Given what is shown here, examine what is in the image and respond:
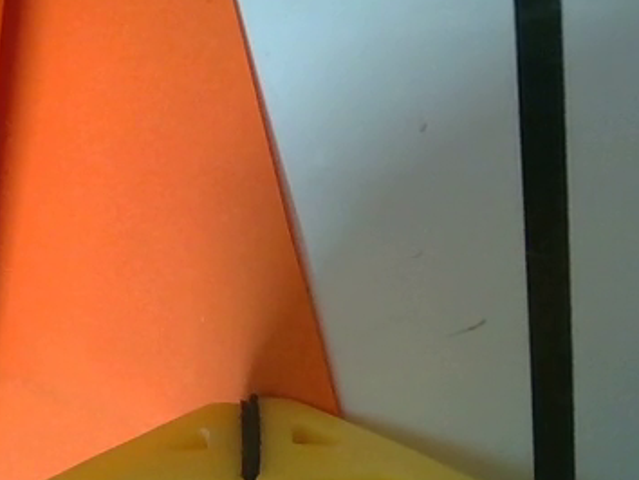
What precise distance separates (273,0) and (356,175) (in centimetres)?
2.1

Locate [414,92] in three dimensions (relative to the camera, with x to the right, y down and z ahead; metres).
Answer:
(0.009, -0.014, 0.070)

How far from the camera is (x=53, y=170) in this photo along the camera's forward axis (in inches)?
3.85

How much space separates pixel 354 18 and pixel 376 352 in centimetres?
3.7

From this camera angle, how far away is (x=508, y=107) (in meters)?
0.07

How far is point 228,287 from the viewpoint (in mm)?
90

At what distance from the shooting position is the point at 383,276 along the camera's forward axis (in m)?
0.08

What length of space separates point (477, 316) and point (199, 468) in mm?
32

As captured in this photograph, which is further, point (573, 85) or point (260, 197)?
point (260, 197)

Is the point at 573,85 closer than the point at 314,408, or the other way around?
the point at 573,85

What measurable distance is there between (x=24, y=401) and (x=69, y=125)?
5.7 cm

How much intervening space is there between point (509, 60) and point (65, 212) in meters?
0.07

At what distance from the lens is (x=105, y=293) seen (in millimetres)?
102

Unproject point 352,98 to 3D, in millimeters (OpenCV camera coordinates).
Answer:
(3, -15, 73)

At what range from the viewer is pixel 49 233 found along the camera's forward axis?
10.3 centimetres

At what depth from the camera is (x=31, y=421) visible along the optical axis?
0.12 metres

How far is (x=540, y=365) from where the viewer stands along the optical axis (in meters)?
0.07

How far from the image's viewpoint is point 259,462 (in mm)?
75

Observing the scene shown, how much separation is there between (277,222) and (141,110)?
2.3 cm

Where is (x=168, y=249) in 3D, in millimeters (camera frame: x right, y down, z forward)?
(-20, 1, 93)
